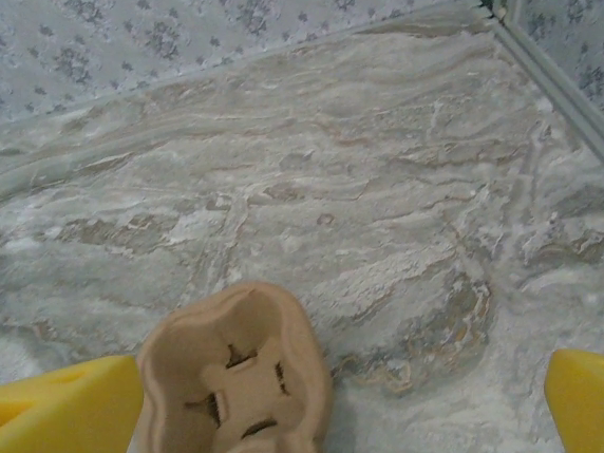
[request] How far must I push the gripper forward so the fingertips line up with the brown pulp cup carrier at (234,387) (cm)? Round it.
[reply] 12
[request] sideways offset the brown pulp cup carrier at (234,387) vs gripper
I need it in cm. Round it. Use signs: + is right.
[reply] -7
